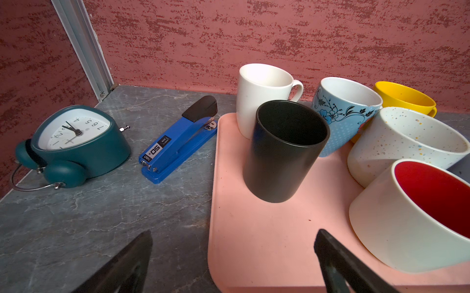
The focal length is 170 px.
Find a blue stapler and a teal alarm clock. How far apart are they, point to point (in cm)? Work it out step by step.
Blue stapler: at (194, 128), depth ~ 25.3 cm
Teal alarm clock: at (77, 147), depth ~ 18.5 cm
Difference across the image ~ 11.8 cm
Depth difference = 25.3 - 18.5 = 6.8 cm
Total distance = sqrt(difference across the image**2 + depth difference**2) = sqrt(11.8**2 + 6.8**2) = 13.6 cm
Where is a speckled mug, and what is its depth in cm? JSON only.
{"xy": [382, 139], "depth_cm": 20.5}
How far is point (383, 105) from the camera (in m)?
0.254
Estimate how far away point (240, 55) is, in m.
0.388
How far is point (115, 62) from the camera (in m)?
0.394
